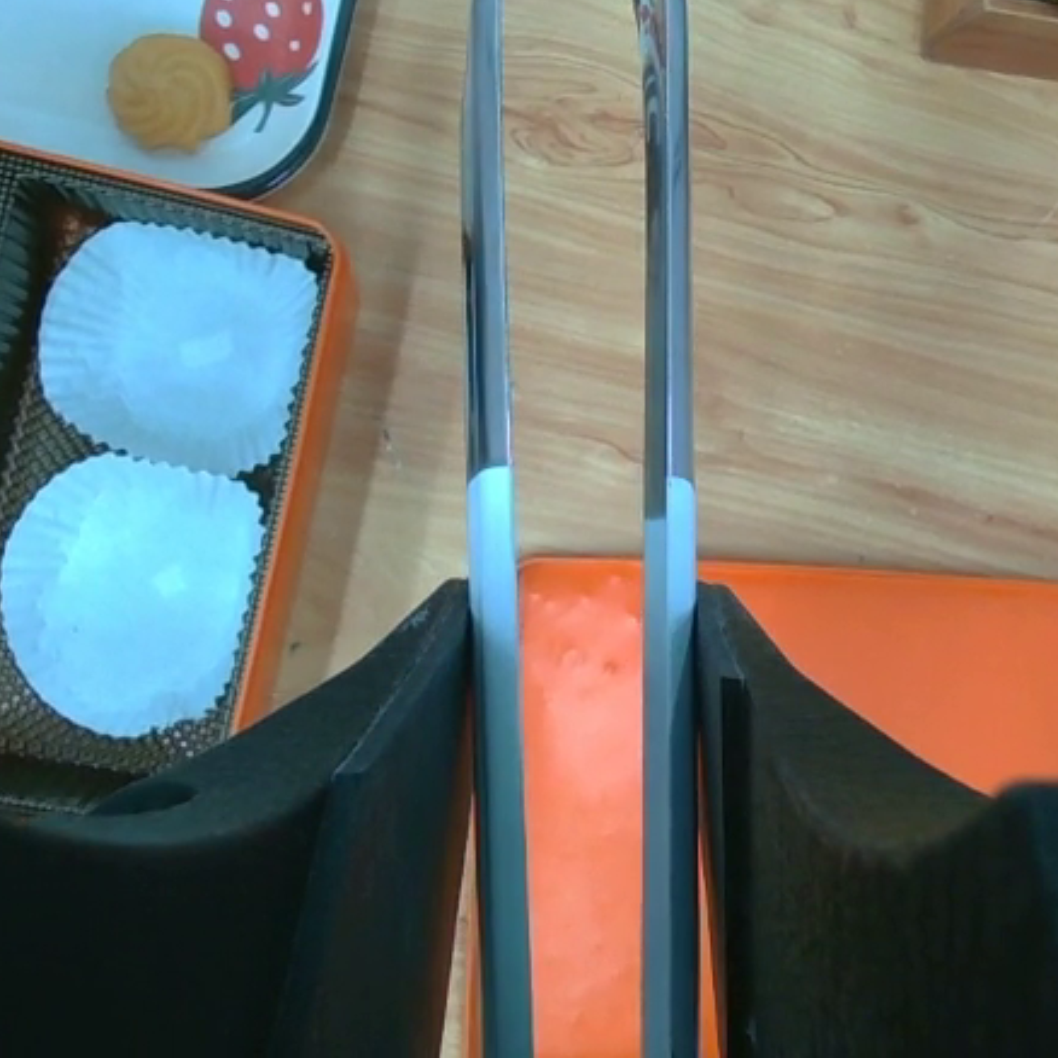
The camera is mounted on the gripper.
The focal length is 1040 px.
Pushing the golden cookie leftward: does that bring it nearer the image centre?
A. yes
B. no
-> B
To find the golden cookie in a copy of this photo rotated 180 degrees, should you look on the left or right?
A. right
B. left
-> A
